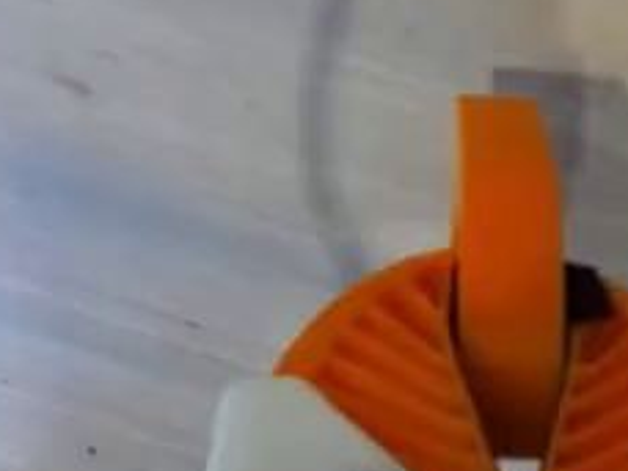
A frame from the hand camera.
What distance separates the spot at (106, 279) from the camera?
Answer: Relative to the camera, the spot at (106, 279) sits at a depth of 319 mm.
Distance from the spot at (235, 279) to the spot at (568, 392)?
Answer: The spot at (568, 392) and the spot at (235, 279) are 154 mm apart.
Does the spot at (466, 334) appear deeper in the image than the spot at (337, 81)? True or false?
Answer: false
